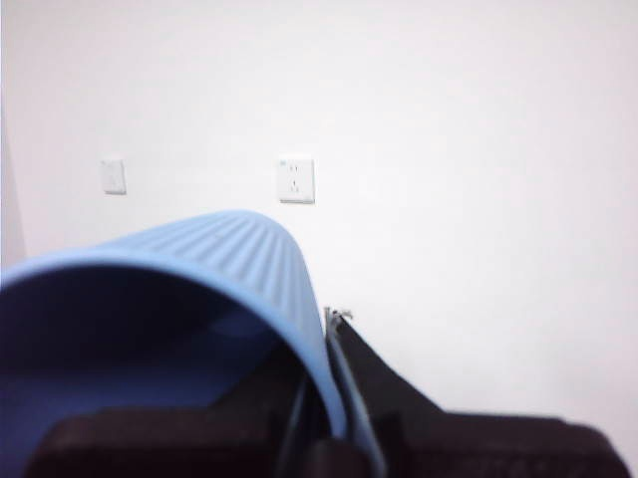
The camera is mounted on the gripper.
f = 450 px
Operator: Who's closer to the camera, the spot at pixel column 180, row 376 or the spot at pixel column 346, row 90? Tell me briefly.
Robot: The nearer one is the spot at pixel column 180, row 376.
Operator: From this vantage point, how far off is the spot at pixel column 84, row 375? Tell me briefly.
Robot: About 135mm from the camera.
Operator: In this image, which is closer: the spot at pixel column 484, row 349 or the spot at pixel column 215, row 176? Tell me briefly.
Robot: The spot at pixel column 484, row 349 is nearer.
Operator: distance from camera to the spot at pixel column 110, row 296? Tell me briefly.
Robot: I'd say 144mm.
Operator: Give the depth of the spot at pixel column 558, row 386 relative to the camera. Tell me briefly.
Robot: Somewhere near 807mm.
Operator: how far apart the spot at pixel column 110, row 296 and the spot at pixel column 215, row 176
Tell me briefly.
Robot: About 865mm, straight-line.
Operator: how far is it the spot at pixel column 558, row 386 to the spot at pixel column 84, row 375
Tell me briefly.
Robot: Estimated: 860mm.
